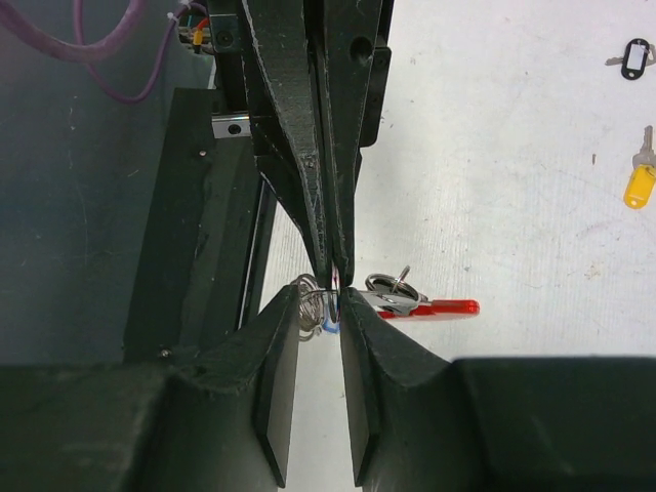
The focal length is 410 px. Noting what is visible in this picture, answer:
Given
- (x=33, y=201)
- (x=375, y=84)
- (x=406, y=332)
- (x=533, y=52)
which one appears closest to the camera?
(x=375, y=84)

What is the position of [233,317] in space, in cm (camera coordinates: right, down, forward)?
(-10.6, 8.3, 46.1)

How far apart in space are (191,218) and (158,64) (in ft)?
0.71

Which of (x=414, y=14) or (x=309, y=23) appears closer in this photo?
(x=309, y=23)

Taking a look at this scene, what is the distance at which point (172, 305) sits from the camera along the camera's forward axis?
1.546ft

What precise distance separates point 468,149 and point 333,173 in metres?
0.37

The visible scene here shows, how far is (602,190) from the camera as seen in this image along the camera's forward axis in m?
0.43

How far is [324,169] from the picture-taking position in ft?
0.46

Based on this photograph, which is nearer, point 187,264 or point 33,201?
point 187,264

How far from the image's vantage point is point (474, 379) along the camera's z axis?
3.2 centimetres

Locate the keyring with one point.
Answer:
(305,305)

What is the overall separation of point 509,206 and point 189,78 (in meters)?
0.42

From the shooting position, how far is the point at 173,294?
47.3 centimetres

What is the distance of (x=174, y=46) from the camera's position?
1.743 ft

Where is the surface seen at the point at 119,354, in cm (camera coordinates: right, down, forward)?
(-24.3, 12.9, 47.1)

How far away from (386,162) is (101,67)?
409 millimetres

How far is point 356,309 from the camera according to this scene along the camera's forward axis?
11.6 centimetres

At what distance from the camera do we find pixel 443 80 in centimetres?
47.5
